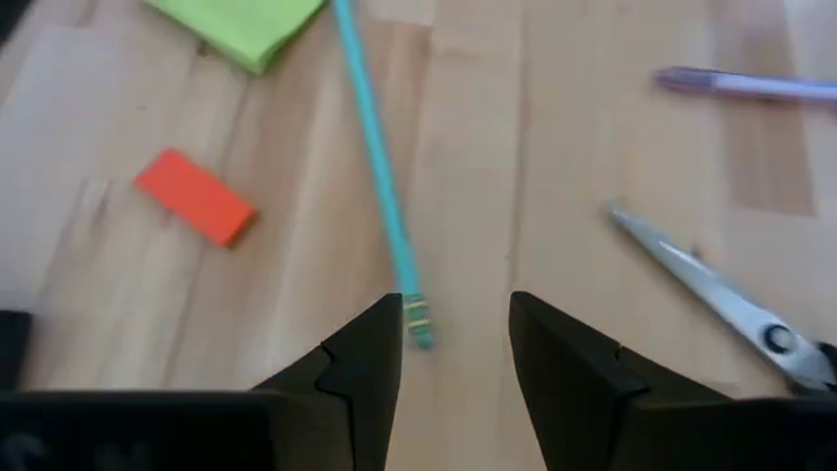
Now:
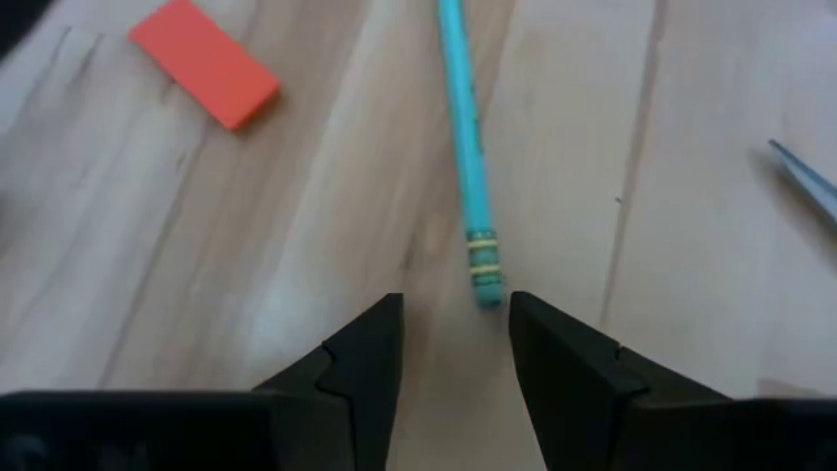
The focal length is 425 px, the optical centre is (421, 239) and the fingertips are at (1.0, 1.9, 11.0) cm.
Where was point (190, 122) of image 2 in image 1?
[189, 241]
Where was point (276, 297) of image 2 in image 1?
[272, 357]
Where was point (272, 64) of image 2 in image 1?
[245, 191]
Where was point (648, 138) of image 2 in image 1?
[524, 208]
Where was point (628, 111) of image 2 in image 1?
[508, 190]
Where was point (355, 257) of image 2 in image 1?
[325, 325]
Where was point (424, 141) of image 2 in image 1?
[364, 236]
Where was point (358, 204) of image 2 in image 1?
[323, 288]
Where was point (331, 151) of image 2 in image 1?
[298, 251]
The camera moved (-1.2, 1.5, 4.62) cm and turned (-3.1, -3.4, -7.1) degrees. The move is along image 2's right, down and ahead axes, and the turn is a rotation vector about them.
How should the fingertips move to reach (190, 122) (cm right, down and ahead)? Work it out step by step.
In image 1: (189, 241)
Lens distortion: small
Corrected for the turn = (189, 241) rotated by (3.1, 3.4, 7.1) degrees = (223, 192)
Disparity in y = 192 - 122 = 70 px
Pixels from centre = 192 - 239 = -47 px
Depth = (focal length * move down - pixels from centre * move ahead) / disparity = (425 * 1.5 - (-47) * 4.62) / 70 = (637.5 - (-217.14)) / 70 = 854.64 / 70 = 12.2 cm
Right of the camera = (x - centre x) * depth / focal length = (190 - 421) * 12.2 / 425 = -6.6 cm
Down from the camera = (y - centre y) * depth / focal length = (122 - 239) * 12.2 / 425 = -3.4 cm
From the fingertips = (right, down, depth) - fingertips = (-6.6, -3.4, 12.2) - (1.0, 1.9, 11.0) = (-7.6, -5.3, 1.2) cm
Between the fingers? no
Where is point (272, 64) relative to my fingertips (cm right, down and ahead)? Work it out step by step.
In image 1: (245, 191)
Lens distortion: small
Corrected for the turn = (245, 191) rotated by (3.1, 3.4, 7.1) degrees = (281, 149)
Disparity in y = 149 - 64 = 85 px
Pixels from centre = 149 - 239 = -90 px
Depth = (focal length * move down - pixels from centre * move ahead) / disparity = (425 * 1.5 - (-90) * 4.62) / 85 = (637.5 - (-415.8)) / 85 = 1053.3 / 85 = 12.4 cm
Right of the camera = (x - centre x) * depth / focal length = (272 - 421) * 12.4 / 425 = -4.3 cm
Down from the camera = (y - centre y) * depth / focal length = (64 - 239) * 12.4 / 425 = -5.1 cm
From the fingertips = (right, down, depth) - fingertips = (-4.3, -5.1, 12.4) - (1.0, 1.9, 11.0) = (-5.3, -7.0, 1.4) cm
Between the fingers? no
